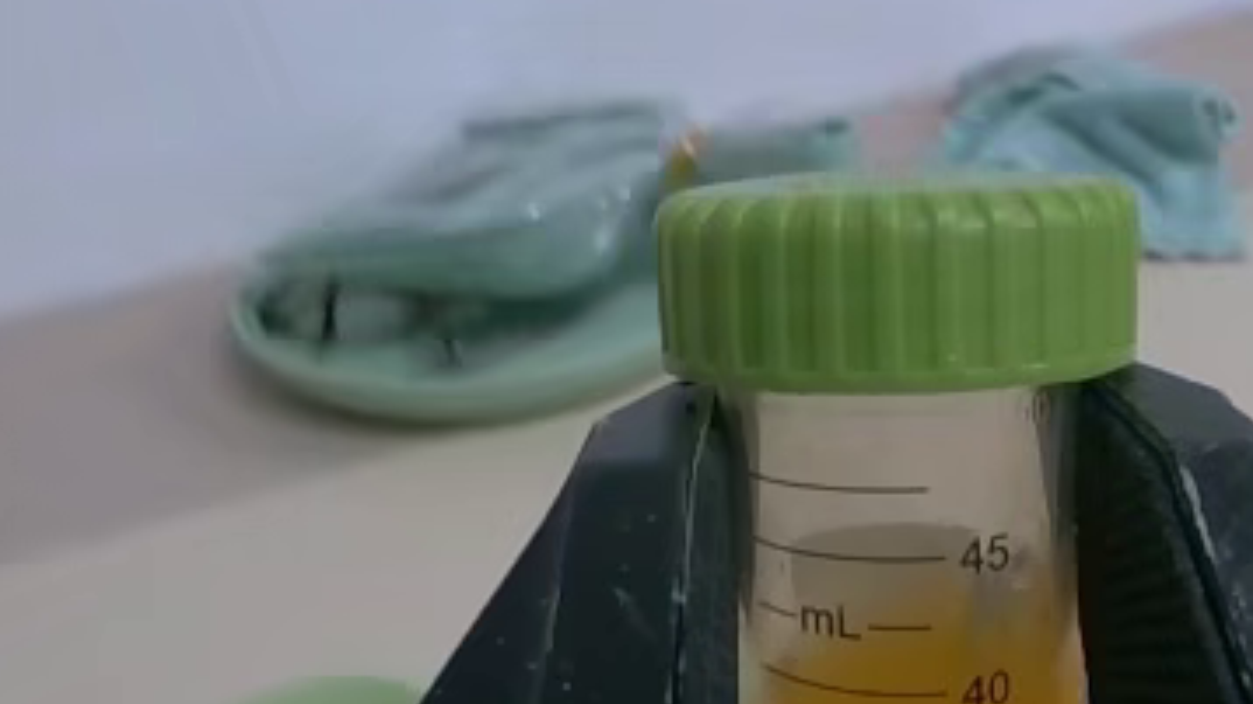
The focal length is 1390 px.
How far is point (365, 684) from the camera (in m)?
0.17
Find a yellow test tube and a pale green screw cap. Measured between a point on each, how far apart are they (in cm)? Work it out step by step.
Yellow test tube: pixel (890, 334), depth ≈ 8.5 cm
Pale green screw cap: pixel (806, 285), depth ≈ 8.5 cm
Offset across the image ≈ 0.6 cm
Depth offset = 8.5 - 8.5 = 0.0 cm
Straight-line distance = sqrt(offset across the image^2 + depth offset^2) = sqrt(0.6^2 + 0.0^2) = 0.6 cm
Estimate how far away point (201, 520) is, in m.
0.42
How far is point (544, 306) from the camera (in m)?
0.49
